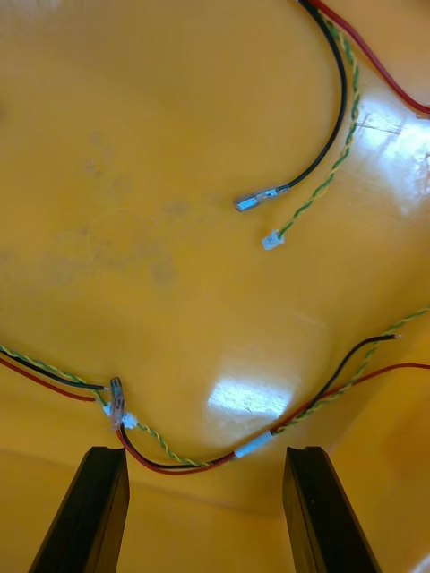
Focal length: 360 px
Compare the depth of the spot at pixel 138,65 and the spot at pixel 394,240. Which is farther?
the spot at pixel 394,240
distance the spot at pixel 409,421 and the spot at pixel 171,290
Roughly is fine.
13 cm
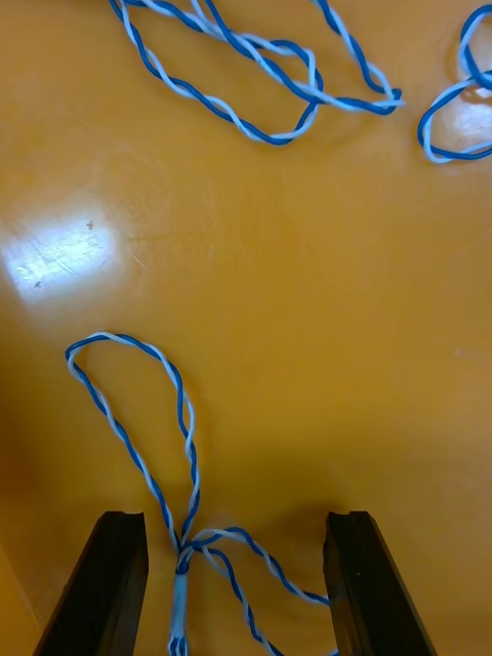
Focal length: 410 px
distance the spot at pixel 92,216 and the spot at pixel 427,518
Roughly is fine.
11 cm
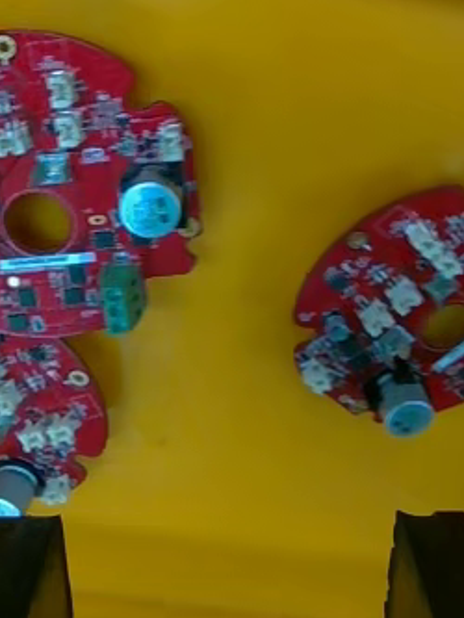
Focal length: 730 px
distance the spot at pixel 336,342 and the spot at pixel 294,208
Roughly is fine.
4 cm
